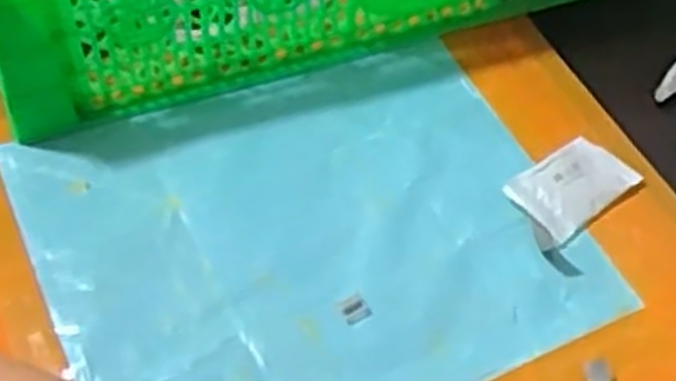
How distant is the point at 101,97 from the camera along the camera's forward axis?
1.673 ft

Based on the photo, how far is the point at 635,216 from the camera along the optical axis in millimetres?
486

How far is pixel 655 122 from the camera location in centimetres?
53.1

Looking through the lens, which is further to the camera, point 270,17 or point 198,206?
point 270,17

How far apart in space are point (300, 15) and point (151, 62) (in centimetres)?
8.4

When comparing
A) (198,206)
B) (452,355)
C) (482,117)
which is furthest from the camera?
(482,117)

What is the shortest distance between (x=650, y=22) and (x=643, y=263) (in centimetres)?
17.0

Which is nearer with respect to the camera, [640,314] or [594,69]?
[640,314]

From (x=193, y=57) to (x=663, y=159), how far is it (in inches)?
9.97

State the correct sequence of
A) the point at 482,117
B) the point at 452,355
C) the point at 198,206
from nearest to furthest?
the point at 452,355 < the point at 198,206 < the point at 482,117

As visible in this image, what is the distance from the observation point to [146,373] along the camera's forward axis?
420 millimetres

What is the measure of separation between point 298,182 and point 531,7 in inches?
7.87

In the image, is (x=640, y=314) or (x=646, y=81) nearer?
(x=640, y=314)

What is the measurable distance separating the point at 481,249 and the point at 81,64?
21.5 cm

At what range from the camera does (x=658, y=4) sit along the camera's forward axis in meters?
0.58

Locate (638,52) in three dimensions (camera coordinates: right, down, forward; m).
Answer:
(0.169, -0.078, 0.554)

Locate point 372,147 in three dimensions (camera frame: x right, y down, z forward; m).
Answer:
(0.018, -0.022, 0.508)

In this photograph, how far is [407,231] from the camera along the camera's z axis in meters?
0.47

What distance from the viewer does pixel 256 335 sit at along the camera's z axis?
1.439 feet

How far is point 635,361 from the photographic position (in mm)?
434

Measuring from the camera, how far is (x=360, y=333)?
43.9 cm

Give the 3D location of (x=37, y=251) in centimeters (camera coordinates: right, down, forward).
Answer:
(-13.7, 2.8, 45.6)
